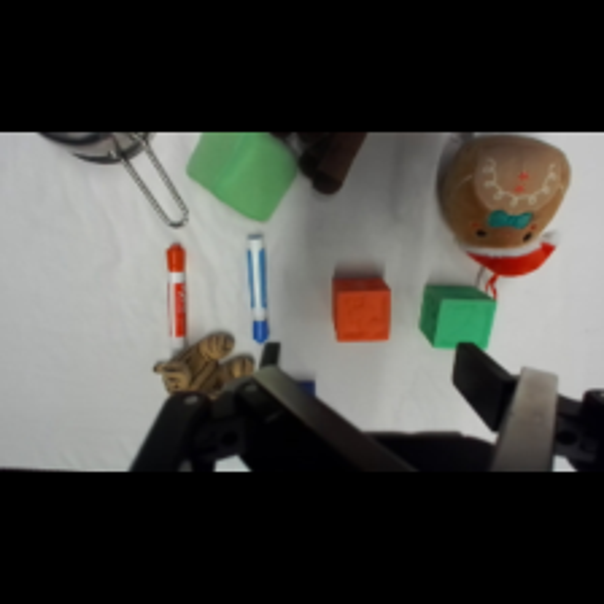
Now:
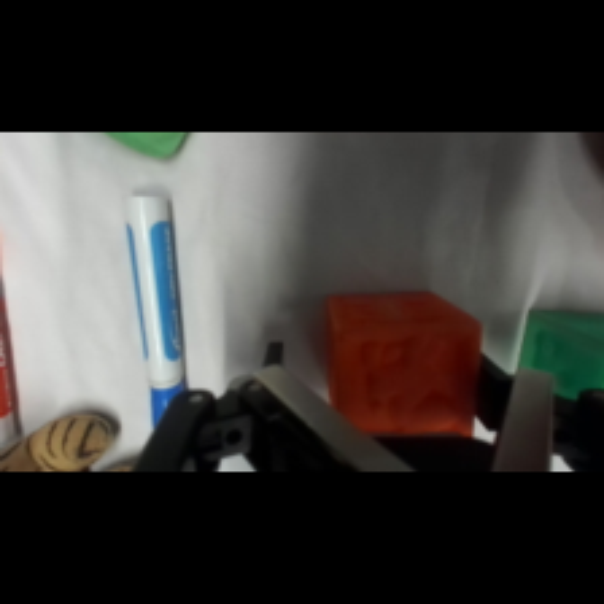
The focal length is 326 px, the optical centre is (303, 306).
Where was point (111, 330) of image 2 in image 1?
[233, 295]
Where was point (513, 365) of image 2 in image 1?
[418, 310]
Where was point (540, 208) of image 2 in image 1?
[426, 239]
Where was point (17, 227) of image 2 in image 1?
[194, 250]
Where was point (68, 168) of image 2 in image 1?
[219, 224]
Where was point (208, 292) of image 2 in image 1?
[279, 277]
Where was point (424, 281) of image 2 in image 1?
[376, 272]
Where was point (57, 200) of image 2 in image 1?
[213, 238]
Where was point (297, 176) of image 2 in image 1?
[319, 227]
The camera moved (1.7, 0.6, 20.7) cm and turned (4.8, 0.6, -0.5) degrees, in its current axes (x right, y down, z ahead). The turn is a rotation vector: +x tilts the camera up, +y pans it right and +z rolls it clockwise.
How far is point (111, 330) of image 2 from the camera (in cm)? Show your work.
Match in image 1: (233, 295)
Lens distortion: small
Corrected for the turn = (233, 295) rotated by (-4.8, -0.6, 0.5) degrees = (229, 322)
Shift in x = 229 - 111 = 118 px
Pixels from centre = 229 - 303 = -74 px
Depth = (focal length * move right - pixels from centre * move ahead) / shift = (326 * 1.7 - (-74) * 20.7) / 118 = (554.2 - (-1531.8)) / 118 = 2086 / 118 = 17.7 cm
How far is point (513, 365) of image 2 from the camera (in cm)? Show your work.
Match in image 1: (418, 310)
Lens distortion: small
Corrected for the turn = (418, 310) rotated by (-4.8, -0.6, 0.5) degrees = (415, 338)
Shift in x = 415 - 513 = -98 px
Pixels from centre = 415 - 303 = 112 px
Depth = (focal length * move right - pixels from centre * move ahead) / shift = (326 * 1.7 - 112 * 20.7) / (-98) = (554.2 - 2318.4) / (-98) = -1764.2 / (-98) = 18.0 cm
